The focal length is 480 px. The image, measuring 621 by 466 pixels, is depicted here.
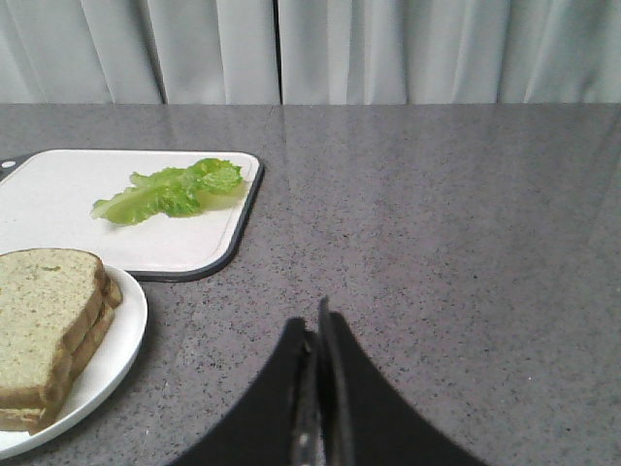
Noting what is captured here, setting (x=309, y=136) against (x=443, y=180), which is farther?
(x=309, y=136)

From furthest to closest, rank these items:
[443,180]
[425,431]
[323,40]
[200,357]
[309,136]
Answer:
[323,40], [309,136], [443,180], [200,357], [425,431]

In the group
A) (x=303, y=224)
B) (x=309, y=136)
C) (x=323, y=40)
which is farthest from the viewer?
(x=323, y=40)

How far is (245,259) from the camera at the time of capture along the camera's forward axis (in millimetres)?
450

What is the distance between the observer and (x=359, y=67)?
2.452 ft

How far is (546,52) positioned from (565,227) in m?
0.354

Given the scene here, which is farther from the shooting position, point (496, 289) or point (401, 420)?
point (496, 289)

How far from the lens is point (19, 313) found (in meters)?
0.334

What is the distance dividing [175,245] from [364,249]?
0.182 metres

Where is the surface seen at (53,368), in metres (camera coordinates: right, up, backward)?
(-0.161, -0.093, -0.306)

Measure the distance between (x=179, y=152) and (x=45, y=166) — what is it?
16.5 centimetres

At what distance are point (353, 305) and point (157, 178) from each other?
279mm

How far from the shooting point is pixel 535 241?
459 millimetres

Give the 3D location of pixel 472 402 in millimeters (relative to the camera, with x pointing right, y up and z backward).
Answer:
(109, -120, -319)

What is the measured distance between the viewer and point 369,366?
0.288ft

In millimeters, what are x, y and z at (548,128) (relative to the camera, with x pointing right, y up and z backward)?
(335, 129, -669)

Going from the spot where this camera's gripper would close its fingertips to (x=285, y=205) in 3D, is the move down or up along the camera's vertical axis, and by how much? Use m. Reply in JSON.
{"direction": "up", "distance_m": 0.050}

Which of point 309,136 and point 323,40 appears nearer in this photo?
point 309,136

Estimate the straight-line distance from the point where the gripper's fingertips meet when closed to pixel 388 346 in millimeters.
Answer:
257

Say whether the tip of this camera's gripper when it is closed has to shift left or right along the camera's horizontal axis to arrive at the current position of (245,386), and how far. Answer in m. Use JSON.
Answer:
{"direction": "left", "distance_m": 0.046}

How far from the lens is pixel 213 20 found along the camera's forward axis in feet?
2.387

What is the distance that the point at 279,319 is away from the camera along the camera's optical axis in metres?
0.385

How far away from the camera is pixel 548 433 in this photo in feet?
0.982

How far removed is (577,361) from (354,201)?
26.2 centimetres

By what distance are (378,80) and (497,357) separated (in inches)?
20.00

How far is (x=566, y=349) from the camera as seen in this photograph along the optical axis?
352 millimetres

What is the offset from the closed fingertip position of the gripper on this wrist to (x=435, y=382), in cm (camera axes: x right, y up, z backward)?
(8.5, -7.9, -21.6)
